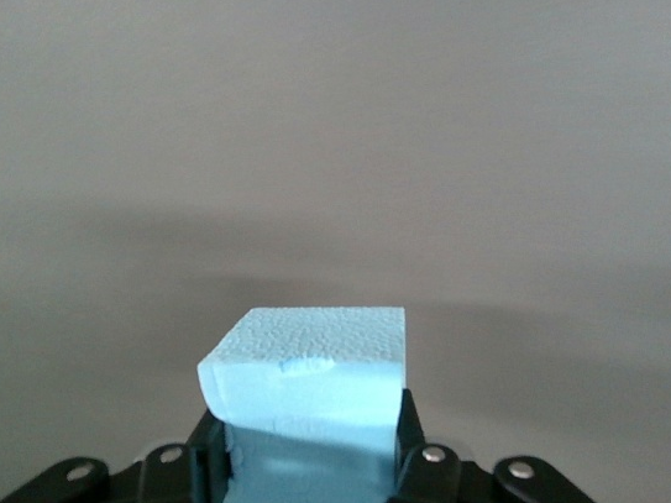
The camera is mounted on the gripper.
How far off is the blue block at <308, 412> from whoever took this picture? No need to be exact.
approximately 13 cm
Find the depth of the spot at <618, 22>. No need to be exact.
approximately 25 cm
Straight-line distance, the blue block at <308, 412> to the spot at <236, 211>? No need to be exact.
approximately 19 cm
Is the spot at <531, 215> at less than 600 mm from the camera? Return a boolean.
true
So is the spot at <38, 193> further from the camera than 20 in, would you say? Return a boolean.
false
